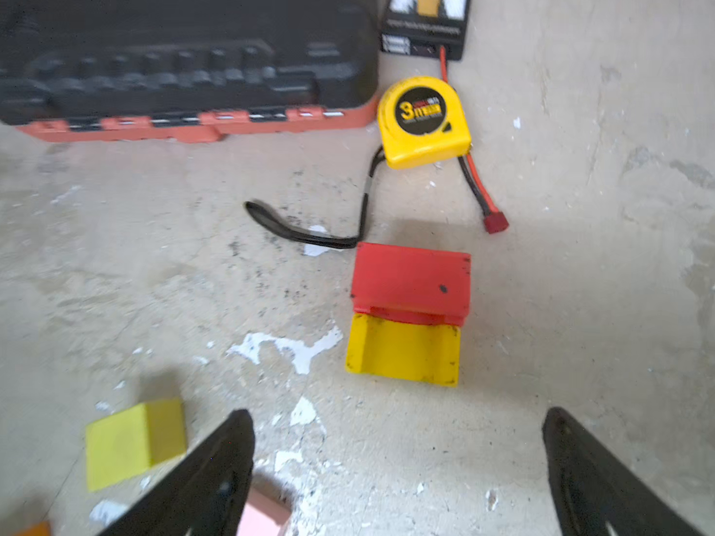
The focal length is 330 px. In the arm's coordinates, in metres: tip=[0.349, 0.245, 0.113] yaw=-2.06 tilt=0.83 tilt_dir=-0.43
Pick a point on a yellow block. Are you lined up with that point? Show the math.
Yellow block: pixel (402, 354)
Spot straight below the gripper: (403, 402)
Gap right in the image: about 0.001 m
Gap up in the image: about 0.024 m
Image right, in the arm's axes = (cos(yaw), sin(yaw)) = (cos(-2.06), sin(-2.06)) = (-0.470, -0.883)
Image up, in the arm's axes = (-sin(yaw), cos(yaw)) = (0.883, -0.470)
Move = gap right * image right + gap up * image up = 0.001 * (-0.470, -0.883) + 0.024 * (0.883, -0.470) = (0.021, -0.012) m
Goal = tip + move = (0.349, 0.245) + (0.021, -0.012) = (0.370, 0.233) m
Length of the move = sqrt(0.021^2 + (-0.012)^2) = 0.024 m
Lined up (within 0.02 m)? 0.024 >= 0.02, so no
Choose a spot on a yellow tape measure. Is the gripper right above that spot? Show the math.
Yellow tape measure: pixel (423, 123)
Spot straight below the gripper: (403, 402)
Gap right in the image: about 0.017 m
Gap up in the image: about 0.158 m
Image right, in the arm's axes = (cos(yaw), sin(yaw)) = (cos(-2.06), sin(-2.06)) = (-0.470, -0.883)
Image up, in the arm's axes = (-sin(yaw), cos(yaw)) = (0.883, -0.470)
Move = gap right * image right + gap up * image up = 0.017 * (-0.470, -0.883) + 0.158 * (0.883, -0.470) = (0.132, -0.089) m
Goal = tip + move = (0.349, 0.245) + (0.132, -0.089) = (0.481, 0.156) m
Length of the move = sqrt(0.132^2 + (-0.089)^2) = 0.159 m
Lined up (within 0.02 m)? 0.159 >= 0.02, so no
